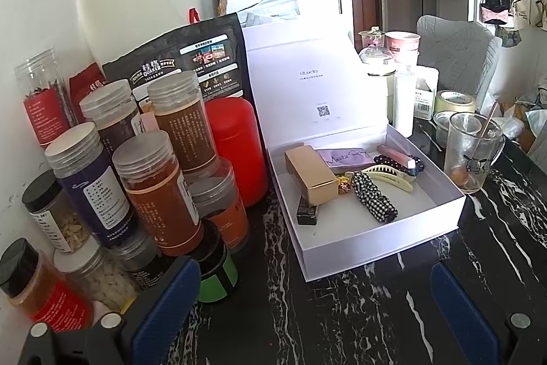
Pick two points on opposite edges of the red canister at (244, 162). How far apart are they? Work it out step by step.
Actual span ~ 16.5 cm
Edge pixels: (226, 97), (256, 203)
Apparent span = sqrt((256 - 226)**2 + (203 - 97)**2) = 110 px
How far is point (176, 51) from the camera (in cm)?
39.2
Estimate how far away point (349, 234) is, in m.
0.384
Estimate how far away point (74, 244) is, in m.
0.239
